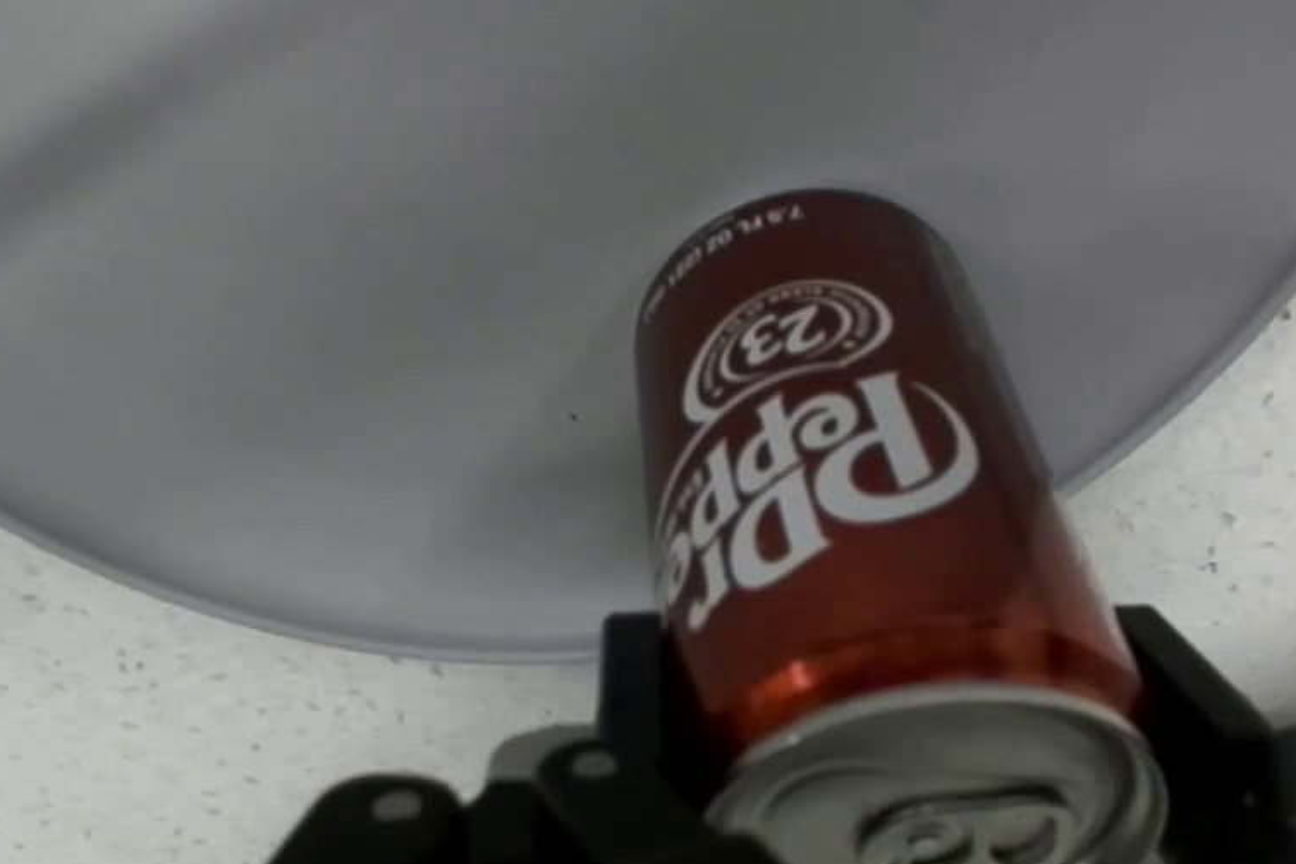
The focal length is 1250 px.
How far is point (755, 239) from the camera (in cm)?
18.9
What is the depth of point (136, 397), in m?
0.219
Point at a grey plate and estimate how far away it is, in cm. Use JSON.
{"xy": [186, 222], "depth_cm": 20.0}
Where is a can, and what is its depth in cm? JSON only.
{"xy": [896, 639], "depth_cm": 13.0}
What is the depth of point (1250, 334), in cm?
20.5
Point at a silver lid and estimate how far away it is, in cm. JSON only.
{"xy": [958, 803], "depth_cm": 13.9}
